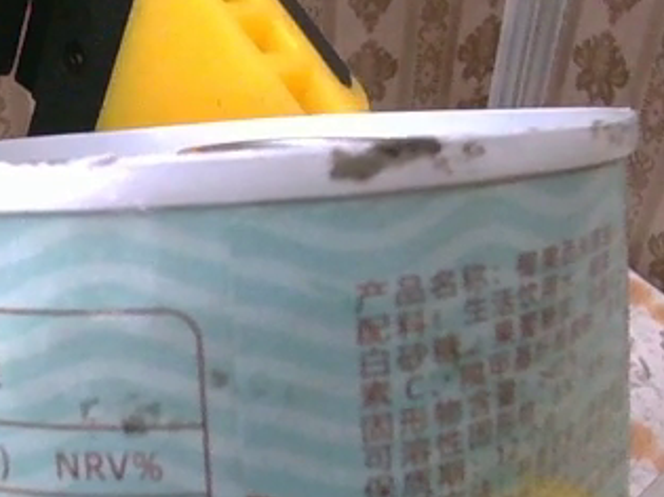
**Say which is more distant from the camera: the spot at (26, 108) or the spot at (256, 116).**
the spot at (26, 108)

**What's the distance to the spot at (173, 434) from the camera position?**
47 mm

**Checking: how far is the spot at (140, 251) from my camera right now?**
44 mm

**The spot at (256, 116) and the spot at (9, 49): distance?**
53 mm

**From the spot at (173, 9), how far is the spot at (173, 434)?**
91 mm

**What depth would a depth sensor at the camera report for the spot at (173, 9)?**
123 mm

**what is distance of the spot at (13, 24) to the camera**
138 mm

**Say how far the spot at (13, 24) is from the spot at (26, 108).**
534 mm

